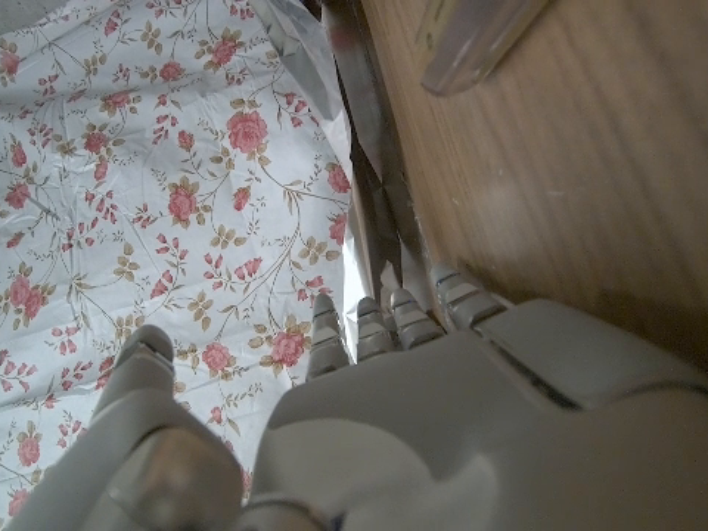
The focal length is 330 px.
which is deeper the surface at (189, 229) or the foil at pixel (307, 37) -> the surface at (189, 229)
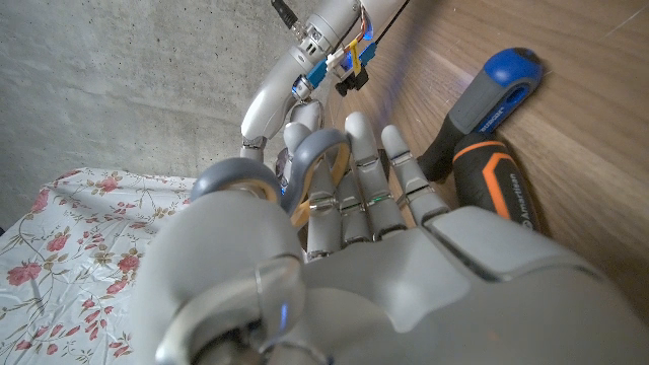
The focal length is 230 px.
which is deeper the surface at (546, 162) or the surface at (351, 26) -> the surface at (351, 26)
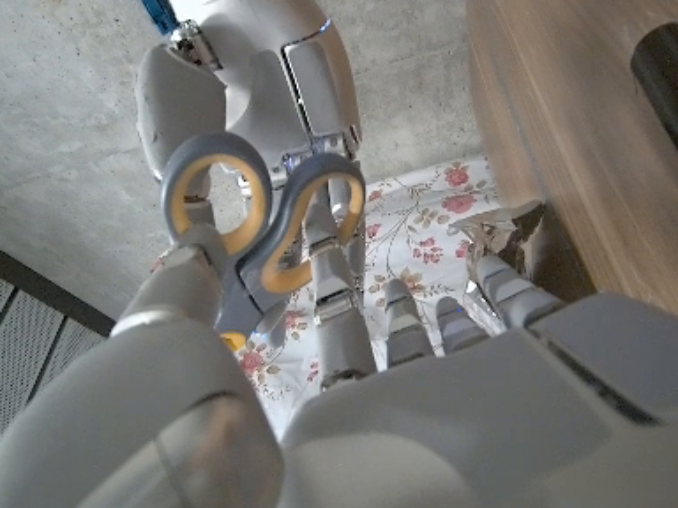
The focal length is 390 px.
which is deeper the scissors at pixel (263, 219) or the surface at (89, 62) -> the surface at (89, 62)
